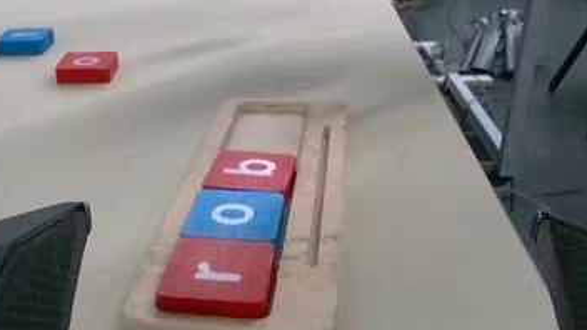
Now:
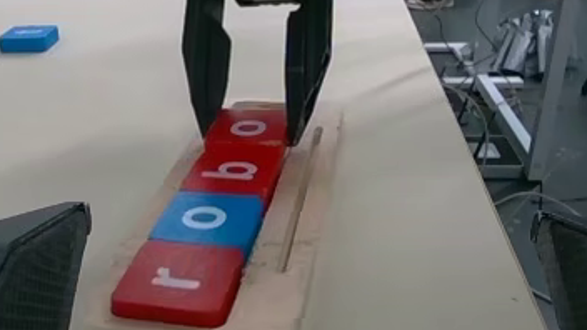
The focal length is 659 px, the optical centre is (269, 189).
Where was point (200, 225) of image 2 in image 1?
[230, 221]
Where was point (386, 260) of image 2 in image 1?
[404, 253]
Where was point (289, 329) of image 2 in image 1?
[329, 318]
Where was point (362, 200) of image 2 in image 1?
[375, 197]
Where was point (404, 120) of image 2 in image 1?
[405, 120]
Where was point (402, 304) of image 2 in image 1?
[425, 293]
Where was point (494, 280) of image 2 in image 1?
[508, 270]
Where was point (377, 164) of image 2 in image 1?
[385, 162]
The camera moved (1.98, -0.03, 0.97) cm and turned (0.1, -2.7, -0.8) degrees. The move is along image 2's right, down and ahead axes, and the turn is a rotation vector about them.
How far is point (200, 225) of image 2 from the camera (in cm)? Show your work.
In image 1: (230, 221)
Lens distortion: small
With the camera's turn undone = (230, 221) rotated by (-0.1, 2.7, 0.8) degrees = (261, 222)
Disparity in x = 261 - 200 = 61 px
Pixels from centre = 261 - 269 = -8 px
Depth = (focal length * move right - pixels from centre * move ahead) / disparity = (659 * 1.98 - (-8) * 0.97) / 61 = (1304.82 - (-7.76)) / 61 = 1312.58 / 61 = 21.5 cm
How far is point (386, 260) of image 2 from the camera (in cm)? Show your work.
In image 1: (404, 253)
Lens distortion: small
With the camera's turn undone = (404, 253) rotated by (-0.1, 2.7, 0.8) degrees = (436, 257)
Disparity in x = 436 - 386 = 50 px
Pixels from centre = 436 - 269 = 167 px
Depth = (focal length * move right - pixels from centre * move ahead) / disparity = (659 * 1.98 - 167 * 0.97) / 50 = (1304.82 - 161.99) / 50 = 1142.83 / 50 = 22.9 cm
